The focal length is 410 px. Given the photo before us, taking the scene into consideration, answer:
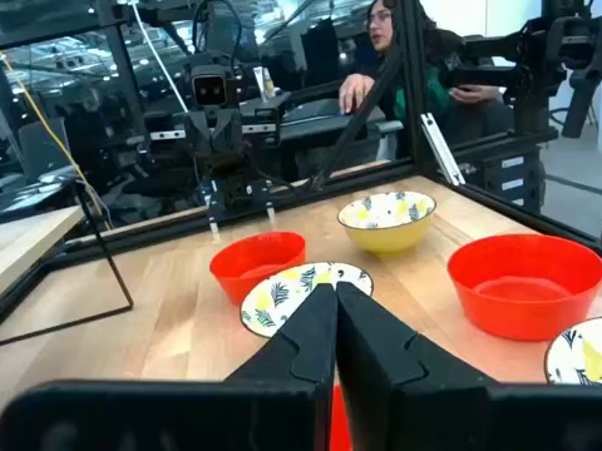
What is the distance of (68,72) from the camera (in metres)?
3.022

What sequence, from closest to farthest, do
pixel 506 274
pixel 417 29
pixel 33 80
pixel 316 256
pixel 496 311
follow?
pixel 496 311, pixel 506 274, pixel 316 256, pixel 417 29, pixel 33 80

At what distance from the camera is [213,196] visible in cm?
79.9

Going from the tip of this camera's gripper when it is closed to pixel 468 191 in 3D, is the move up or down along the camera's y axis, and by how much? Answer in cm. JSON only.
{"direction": "up", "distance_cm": 7.6}

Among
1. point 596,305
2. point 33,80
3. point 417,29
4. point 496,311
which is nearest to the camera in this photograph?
point 496,311

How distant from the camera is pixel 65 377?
414mm

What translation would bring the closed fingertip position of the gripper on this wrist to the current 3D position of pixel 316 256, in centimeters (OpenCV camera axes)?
(1.2, 2.2, 44.9)

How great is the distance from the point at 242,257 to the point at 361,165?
1.383ft

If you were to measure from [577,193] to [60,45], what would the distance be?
372.1 cm

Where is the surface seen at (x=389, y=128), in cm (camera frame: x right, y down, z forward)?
(17.3, -19.0, 79.8)

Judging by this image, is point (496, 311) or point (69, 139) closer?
point (496, 311)

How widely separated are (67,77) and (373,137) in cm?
302.6

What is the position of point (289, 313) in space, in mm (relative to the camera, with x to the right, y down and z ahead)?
(-12, 88, 404)

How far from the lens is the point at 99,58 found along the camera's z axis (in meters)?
3.061

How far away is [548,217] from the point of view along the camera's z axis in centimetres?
51.2

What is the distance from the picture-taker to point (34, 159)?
2952 millimetres

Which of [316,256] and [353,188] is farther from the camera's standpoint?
[353,188]

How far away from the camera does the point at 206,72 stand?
53.4 centimetres

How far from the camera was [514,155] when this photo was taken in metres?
0.811

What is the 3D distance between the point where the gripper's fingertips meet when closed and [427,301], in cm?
32.5

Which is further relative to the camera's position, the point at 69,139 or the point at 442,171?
the point at 69,139

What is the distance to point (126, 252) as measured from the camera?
29.16 inches

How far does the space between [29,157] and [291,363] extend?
3551mm

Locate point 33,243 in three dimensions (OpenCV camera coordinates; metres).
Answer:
(-0.237, 0.016, 0.355)

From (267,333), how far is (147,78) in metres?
1.993

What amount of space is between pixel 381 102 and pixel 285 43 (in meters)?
1.909

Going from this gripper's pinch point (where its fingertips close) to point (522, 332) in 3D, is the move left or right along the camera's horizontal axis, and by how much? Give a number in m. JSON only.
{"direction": "right", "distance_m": 0.167}
